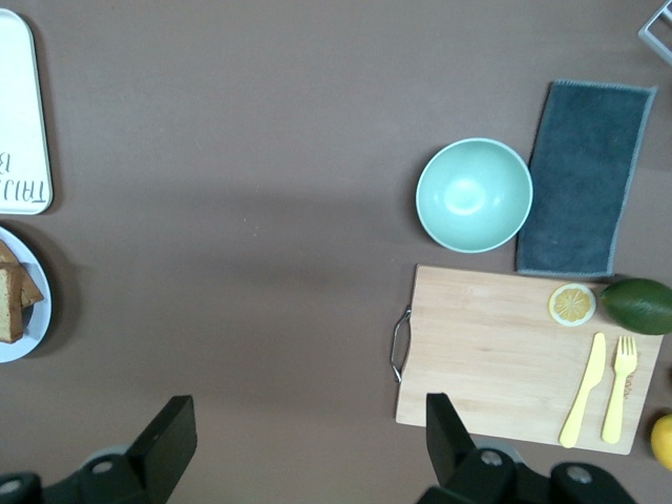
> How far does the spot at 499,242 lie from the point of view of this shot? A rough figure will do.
48 centimetres
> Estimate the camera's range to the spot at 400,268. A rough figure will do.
55 centimetres
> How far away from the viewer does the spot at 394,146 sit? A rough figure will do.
52 centimetres
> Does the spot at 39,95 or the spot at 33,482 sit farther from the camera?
The spot at 39,95
